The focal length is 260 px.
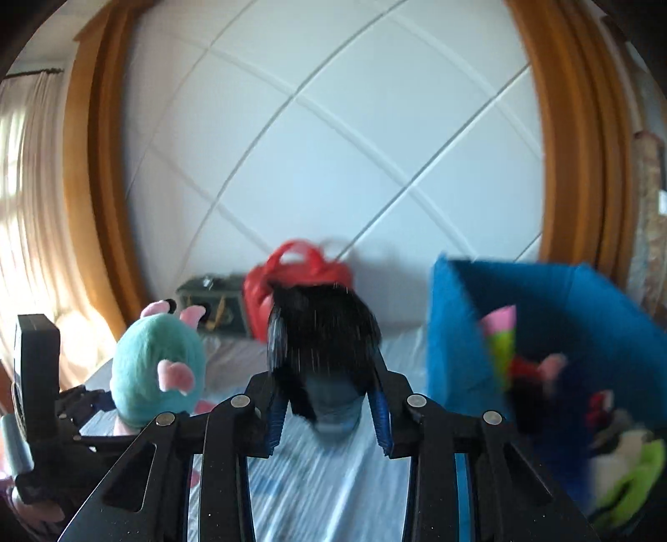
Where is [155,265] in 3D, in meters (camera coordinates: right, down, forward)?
(-0.561, -0.054, 0.679)

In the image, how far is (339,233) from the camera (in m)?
0.58

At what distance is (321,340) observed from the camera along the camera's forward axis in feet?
0.31

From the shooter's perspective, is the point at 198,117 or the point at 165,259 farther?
the point at 165,259

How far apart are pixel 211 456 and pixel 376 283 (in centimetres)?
59.3

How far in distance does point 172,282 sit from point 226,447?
80.2cm

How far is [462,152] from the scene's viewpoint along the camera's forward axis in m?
0.46

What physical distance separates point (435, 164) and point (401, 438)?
555 mm

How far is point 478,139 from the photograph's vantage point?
43.9 centimetres

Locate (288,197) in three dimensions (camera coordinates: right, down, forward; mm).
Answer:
(-96, -193, 555)

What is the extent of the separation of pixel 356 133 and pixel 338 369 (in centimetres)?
51.9

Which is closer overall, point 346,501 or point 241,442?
point 241,442

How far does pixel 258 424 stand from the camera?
68 mm

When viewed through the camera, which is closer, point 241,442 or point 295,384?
point 241,442

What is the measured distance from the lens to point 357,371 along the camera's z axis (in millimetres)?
94

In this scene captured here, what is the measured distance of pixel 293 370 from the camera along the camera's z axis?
0.303 ft

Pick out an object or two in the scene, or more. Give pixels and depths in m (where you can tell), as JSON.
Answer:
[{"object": "blue bin", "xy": [584, 300]}, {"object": "black brush", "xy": [322, 329], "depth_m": 0.098}]

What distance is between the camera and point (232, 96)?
1.477 feet
